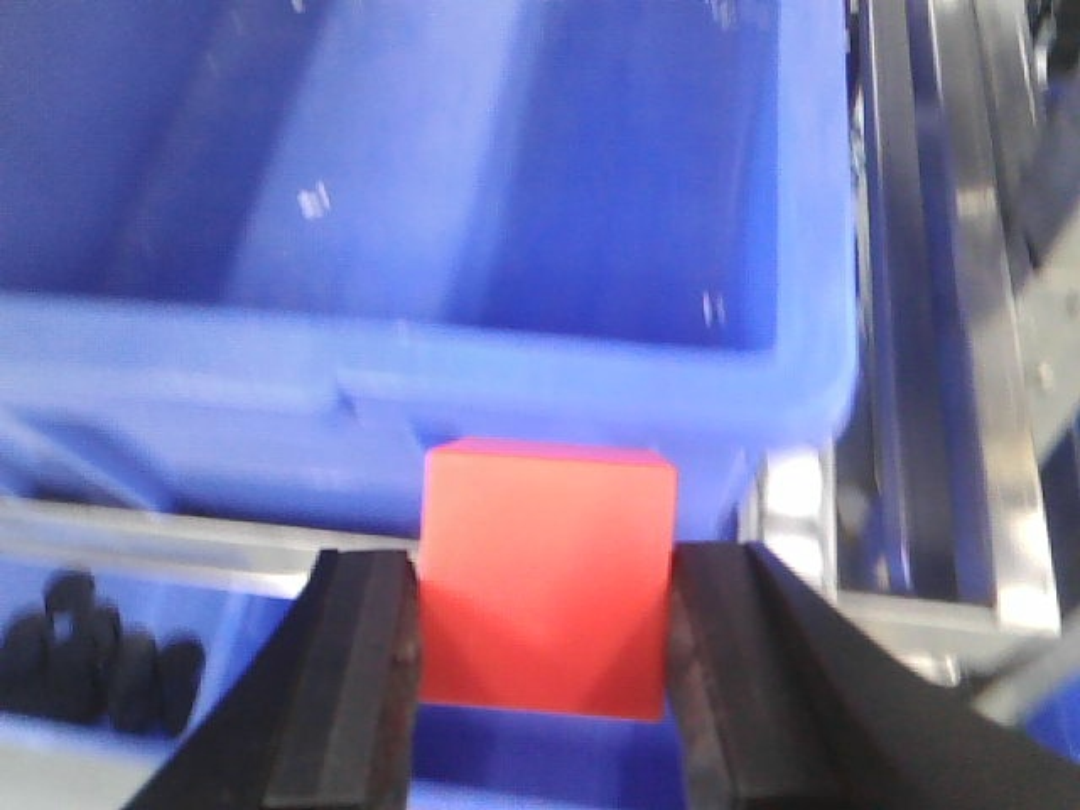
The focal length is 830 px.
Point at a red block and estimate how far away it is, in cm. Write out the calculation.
Pixel: (544, 576)
Endpoints: (536, 711), (552, 445)
Size in the image = sqrt((552 - 536)**2 + (711 - 445)**2) = 266 px
Physical size ~ 3.6 cm
Distance = focal length * physical size / size in the image = 830 * 3.6 / 266 = 11.2 cm
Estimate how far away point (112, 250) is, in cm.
43.4
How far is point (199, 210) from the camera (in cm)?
44.9
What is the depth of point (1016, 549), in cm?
31.1
